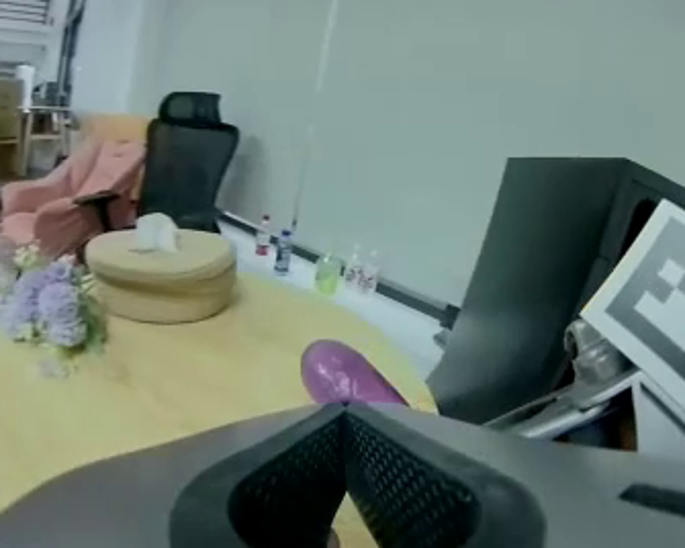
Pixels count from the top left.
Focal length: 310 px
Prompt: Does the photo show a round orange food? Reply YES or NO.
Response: NO

Prompt: Is an eggplant in the frame? Reply YES or NO.
Response: YES

Prompt: Let me know how far beyond point <205, 138> point <148, 46> sits along the viewing direction. Round it.
Response: 20 in

